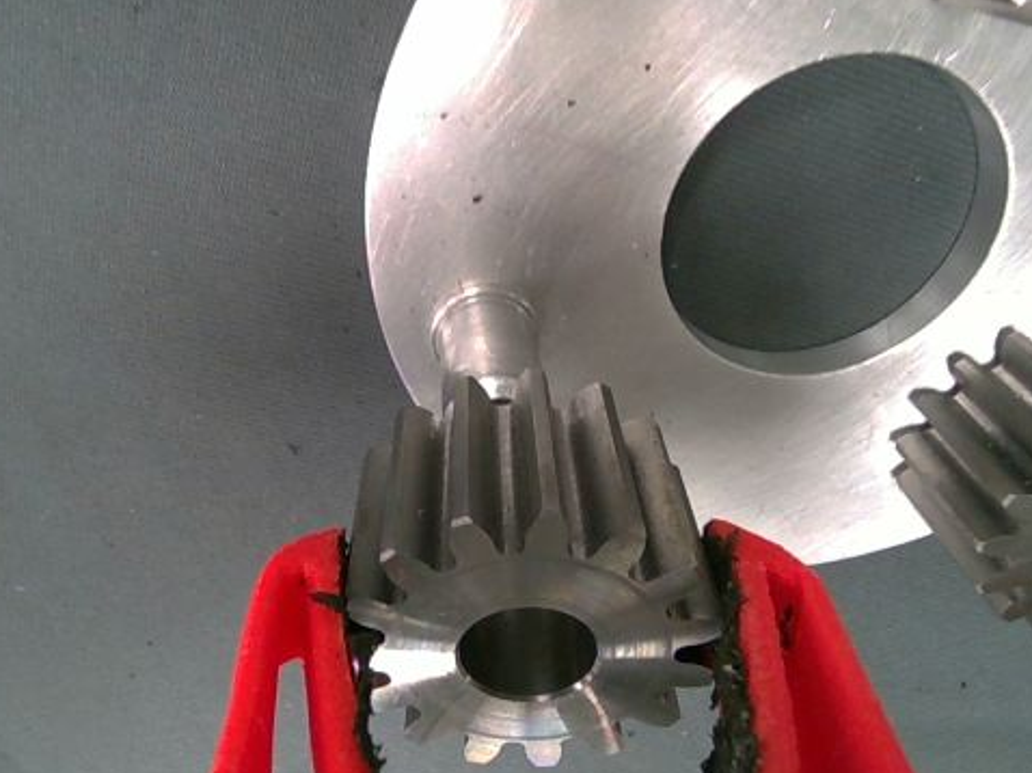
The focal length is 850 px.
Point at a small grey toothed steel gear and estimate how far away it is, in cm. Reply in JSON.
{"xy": [530, 575], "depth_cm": 8.2}
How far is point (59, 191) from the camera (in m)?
0.126
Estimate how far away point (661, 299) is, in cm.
13.0
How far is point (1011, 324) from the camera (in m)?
0.132
